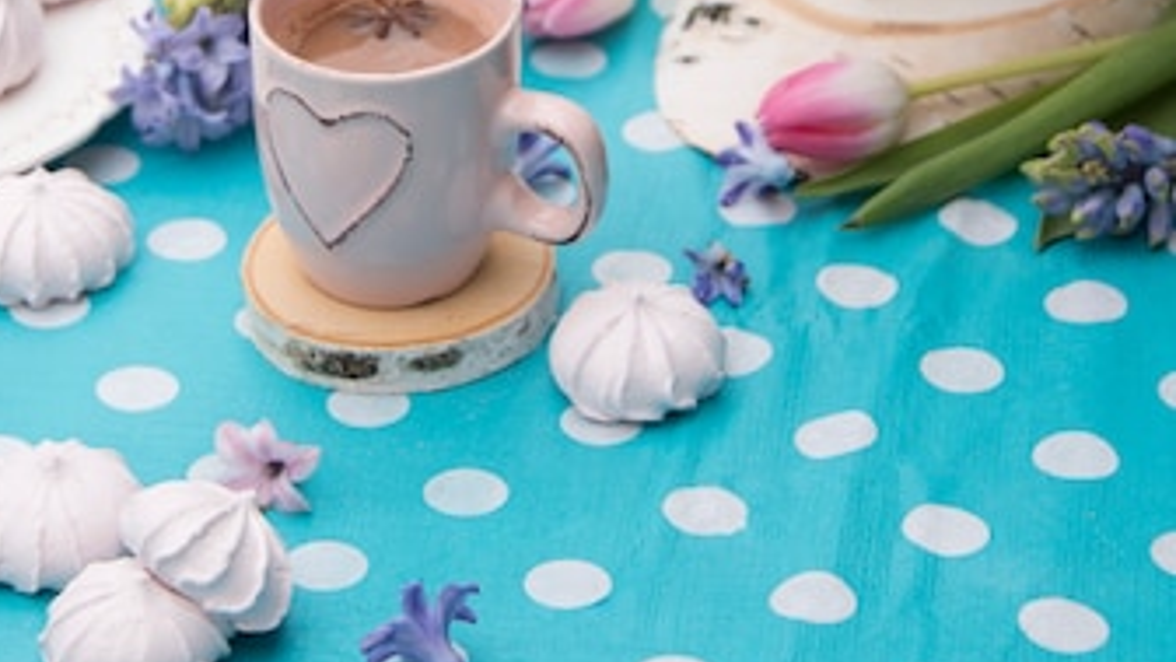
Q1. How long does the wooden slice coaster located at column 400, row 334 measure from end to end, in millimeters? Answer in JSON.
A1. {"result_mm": 77}

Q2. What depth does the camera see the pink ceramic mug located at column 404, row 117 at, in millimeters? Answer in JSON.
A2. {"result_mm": 1302}

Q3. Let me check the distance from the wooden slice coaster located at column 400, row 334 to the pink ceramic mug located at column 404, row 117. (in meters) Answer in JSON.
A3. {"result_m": 0.063}

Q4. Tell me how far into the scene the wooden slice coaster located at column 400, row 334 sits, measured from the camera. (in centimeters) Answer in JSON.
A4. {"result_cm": 133.0}

